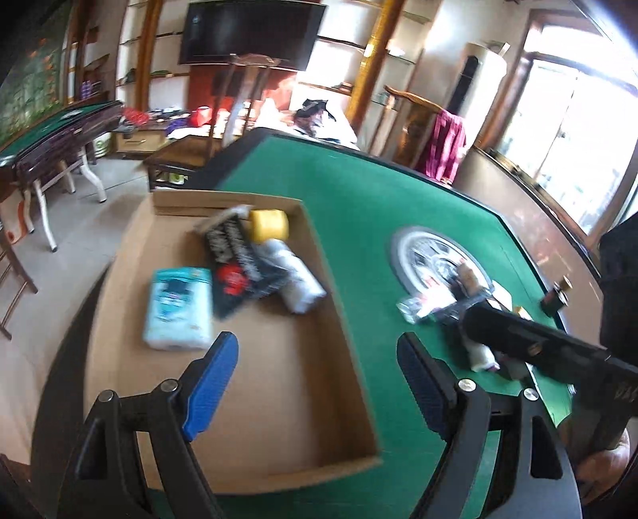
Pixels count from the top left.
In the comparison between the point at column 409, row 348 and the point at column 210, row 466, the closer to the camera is the point at column 409, row 348.
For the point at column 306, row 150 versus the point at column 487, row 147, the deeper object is the point at column 487, row 147.
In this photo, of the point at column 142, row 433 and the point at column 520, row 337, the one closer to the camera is the point at column 520, row 337.
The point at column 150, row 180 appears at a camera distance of 97.9cm.
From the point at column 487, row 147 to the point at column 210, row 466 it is 241.5cm.
